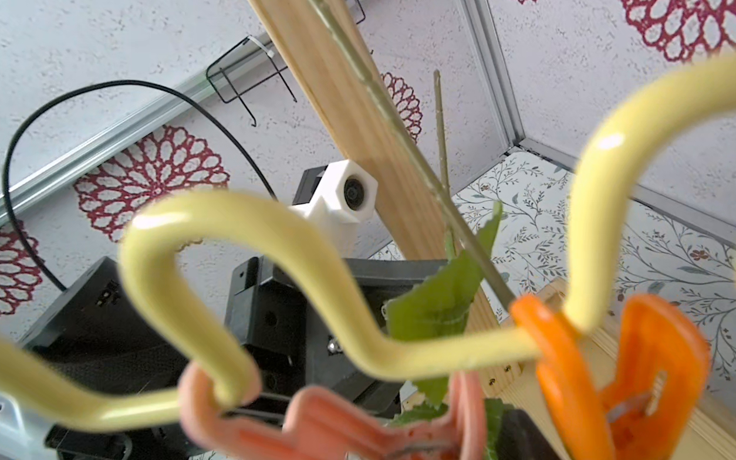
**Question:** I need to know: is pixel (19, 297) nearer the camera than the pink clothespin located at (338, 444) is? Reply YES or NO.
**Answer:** NO

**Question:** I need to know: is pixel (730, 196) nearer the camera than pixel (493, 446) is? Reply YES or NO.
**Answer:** NO

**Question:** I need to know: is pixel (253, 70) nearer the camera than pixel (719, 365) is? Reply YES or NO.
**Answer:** NO

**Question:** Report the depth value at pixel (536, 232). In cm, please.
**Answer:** 57.0 cm

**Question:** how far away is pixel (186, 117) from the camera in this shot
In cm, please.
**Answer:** 62.7 cm

